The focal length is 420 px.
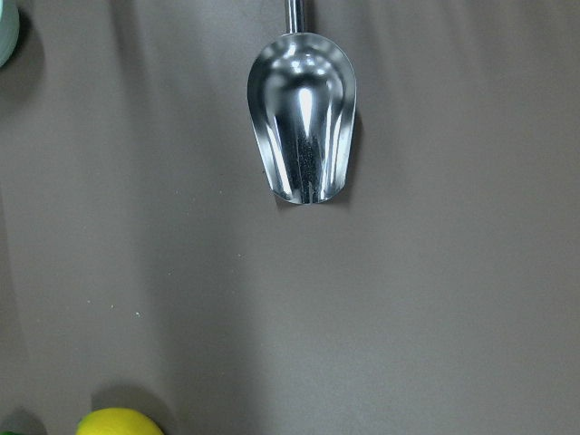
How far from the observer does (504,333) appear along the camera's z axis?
37.8 centimetres

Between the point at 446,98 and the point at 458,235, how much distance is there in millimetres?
129

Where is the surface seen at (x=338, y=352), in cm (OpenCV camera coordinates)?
(4.4, 12.7, 38.9)

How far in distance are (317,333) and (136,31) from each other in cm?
34.9

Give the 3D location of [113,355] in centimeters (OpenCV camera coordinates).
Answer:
(-17.2, 13.5, 40.6)

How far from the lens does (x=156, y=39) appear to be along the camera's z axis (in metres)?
0.421

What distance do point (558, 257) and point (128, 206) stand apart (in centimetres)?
40.7

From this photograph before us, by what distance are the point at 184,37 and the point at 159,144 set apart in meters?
0.110

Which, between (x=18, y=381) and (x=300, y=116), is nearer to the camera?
(x=300, y=116)

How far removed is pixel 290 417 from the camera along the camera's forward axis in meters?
0.389

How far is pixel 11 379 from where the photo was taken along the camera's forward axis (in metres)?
0.412

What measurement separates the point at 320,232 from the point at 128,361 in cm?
22.3

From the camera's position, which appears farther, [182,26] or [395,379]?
[182,26]

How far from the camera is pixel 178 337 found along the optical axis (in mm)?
402

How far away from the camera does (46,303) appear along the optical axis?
41.4cm

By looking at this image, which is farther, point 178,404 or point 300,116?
point 178,404

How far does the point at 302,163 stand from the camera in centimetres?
37.9

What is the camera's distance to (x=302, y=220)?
1.309 feet

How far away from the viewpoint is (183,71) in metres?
0.417

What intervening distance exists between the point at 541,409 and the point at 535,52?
1.070 feet

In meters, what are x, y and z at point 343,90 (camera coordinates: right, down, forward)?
(0.045, -0.110, 0.367)
